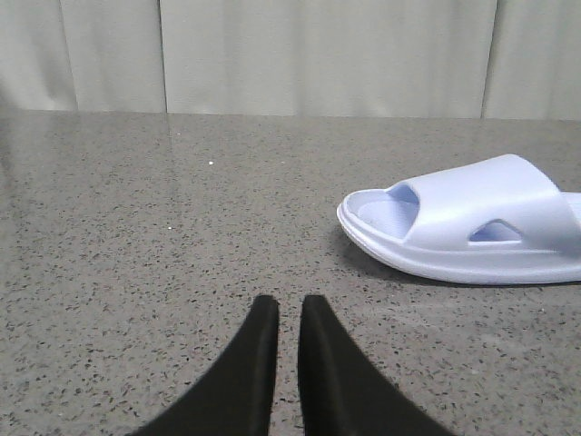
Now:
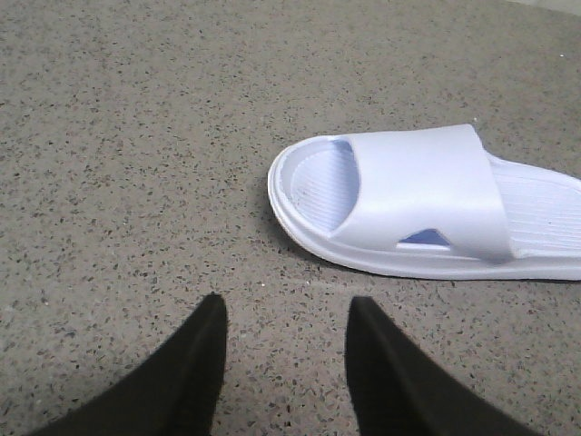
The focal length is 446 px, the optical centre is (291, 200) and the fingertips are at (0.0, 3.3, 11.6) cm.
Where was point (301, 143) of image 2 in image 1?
[360, 190]
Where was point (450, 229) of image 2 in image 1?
[514, 216]
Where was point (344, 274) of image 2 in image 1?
[426, 288]
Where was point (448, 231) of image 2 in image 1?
[512, 218]
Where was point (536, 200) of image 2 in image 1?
out of view
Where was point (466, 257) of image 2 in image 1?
[541, 250]
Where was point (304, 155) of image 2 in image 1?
[365, 200]
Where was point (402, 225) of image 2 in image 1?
[468, 219]
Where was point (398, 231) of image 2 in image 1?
[466, 224]
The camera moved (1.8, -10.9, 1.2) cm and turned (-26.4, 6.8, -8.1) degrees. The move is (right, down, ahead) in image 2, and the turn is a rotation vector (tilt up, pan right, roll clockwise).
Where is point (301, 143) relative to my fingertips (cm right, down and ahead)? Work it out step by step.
Match in image 1: (360, 190)
Lens distortion: small
Corrected for the turn = (360, 190) rotated by (26.4, -6.8, 8.1) degrees = (327, -24)
Shift in y = -24 - 143 = -167 px
Pixels from centre = -24 - 200 = -224 px
Depth = (focal length × move down - pixels from centre × move ahead) / shift = (446 × (-10.9) - (-224) × 1.2) / (-167) = (-4861.4 - (-268.8)) / (-167) = -4592.6 / (-167) = 27.5 cm
Right of the camera = (x - centre x) × depth / focal length = (301 - 291) × 27.5 / 446 = 0.6 cm
Down from the camera = (y - centre y) × depth / focal length = (143 - 200) × 27.5 / 446 = -3.5 cm
Offset = (right, down, depth) - fingertips = (0.6, -3.5, 27.5) - (0.0, 3.3, 11.6) = (0.6, -6.8, 15.9) cm
If I closed now, would that point be between the fingertips? no
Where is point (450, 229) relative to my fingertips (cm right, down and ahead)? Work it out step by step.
Match in image 1: (514, 216)
Lens distortion: small
Corrected for the turn = (514, 216) rotated by (26.4, -6.8, 8.1) degrees = (475, 34)
Shift in y = 34 - 229 = -195 px
Pixels from centre = 34 - 200 = -166 px
Depth = (focal length × move down - pixels from centre × move ahead) / shift = (446 × (-10.9) - (-166) × 1.2) / (-195) = (-4861.4 - (-199.2)) / (-195) = -4662.2 / (-195) = 23.9 cm
Right of the camera = (x - centre x) × depth / focal length = (450 - 291) × 23.9 / 446 = 8.5 cm
Down from the camera = (y - centre y) × depth / focal length = (229 - 200) × 23.9 / 446 = 1.6 cm
Offset = (right, down, depth) - fingertips = (8.5, 1.6, 23.9) - (0.0, 3.3, 11.6) = (8.5, -1.7, 12.3) cm
If I closed now, would that point be between the fingertips? no
